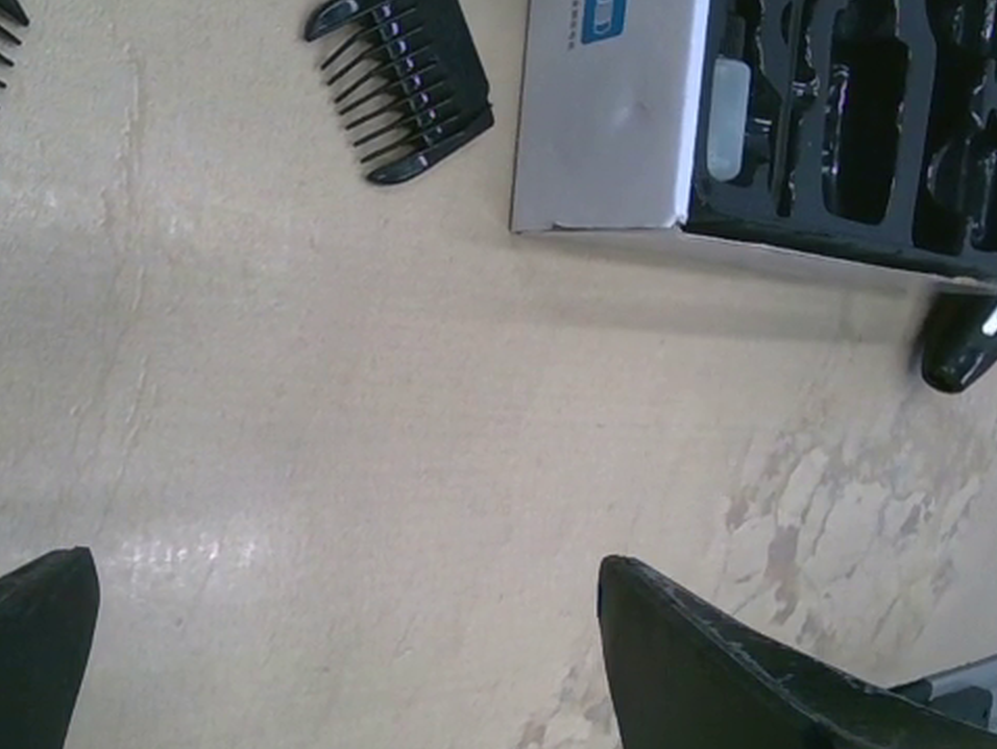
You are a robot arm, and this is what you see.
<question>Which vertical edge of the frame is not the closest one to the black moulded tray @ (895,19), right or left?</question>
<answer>left</answer>
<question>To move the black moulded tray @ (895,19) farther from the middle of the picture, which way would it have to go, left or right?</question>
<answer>right</answer>
